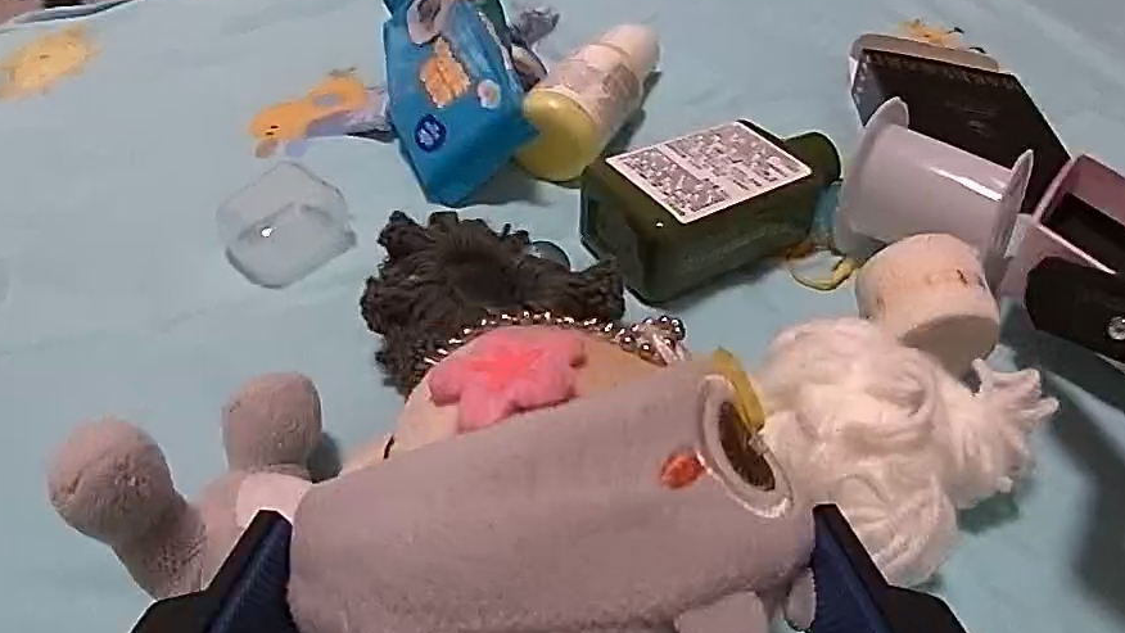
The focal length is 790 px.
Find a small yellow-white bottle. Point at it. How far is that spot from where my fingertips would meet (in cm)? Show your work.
Where the fingertips would meet: pixel (549, 522), depth ~ 13.1 cm
Small yellow-white bottle: pixel (595, 87), depth ~ 25.1 cm
Ahead = object depth - fingertip depth = 25.1 - 13.1 = 12.0 cm
Right of the fingertips ~ 1.5 cm
Down from the fingertips ~ -10.9 cm
Distance = sqrt(ahead**2 + right**2 + down**2) = sqrt(12.0**2 + 1.5**2 + (-10.9)**2) = 16.3 cm
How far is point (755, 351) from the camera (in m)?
0.199
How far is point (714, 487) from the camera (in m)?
0.100
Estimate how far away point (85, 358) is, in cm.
19.4
